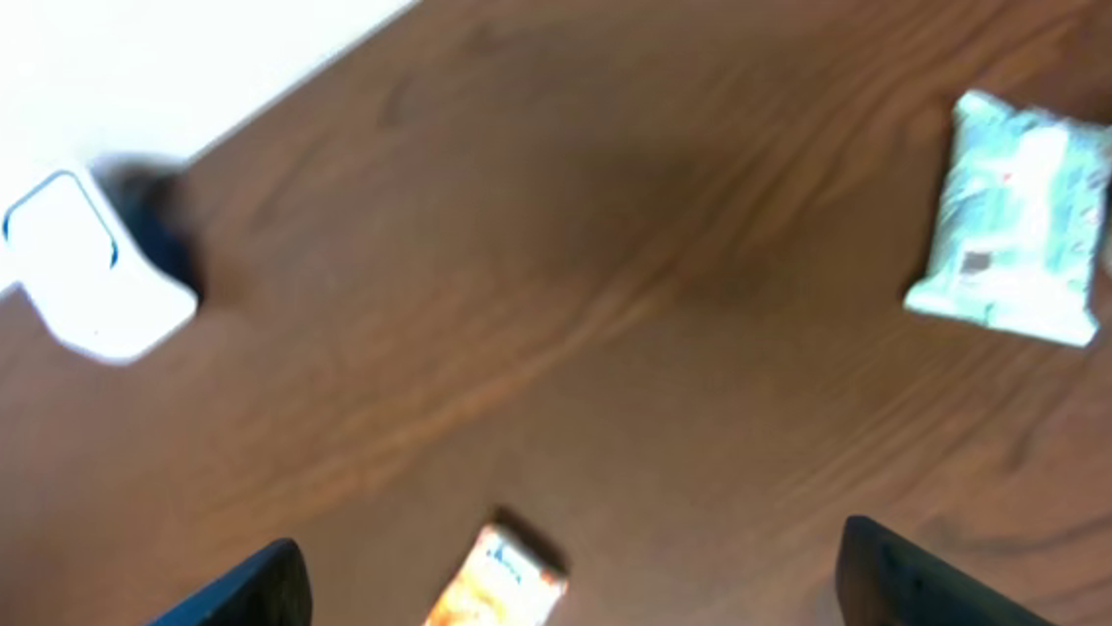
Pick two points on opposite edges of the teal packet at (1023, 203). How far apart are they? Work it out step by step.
Real span ~ 12.2 cm
Edges: (998, 328), (1042, 111)
Apparent span = sqrt((1042 - 998)**2 + (328 - 111)**2) = 221 px
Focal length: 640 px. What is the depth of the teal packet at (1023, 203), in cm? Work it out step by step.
Distance = focal length * real span / apparent span = 640 * 12.2 / 221 = 35.3 cm
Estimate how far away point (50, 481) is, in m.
0.507
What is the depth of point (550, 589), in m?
0.349
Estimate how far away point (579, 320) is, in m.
0.418
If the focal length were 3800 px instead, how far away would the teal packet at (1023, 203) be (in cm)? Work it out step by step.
Distance = focal length * real span / apparent span = 3800 * 12.2 / 221 = 209.8 cm
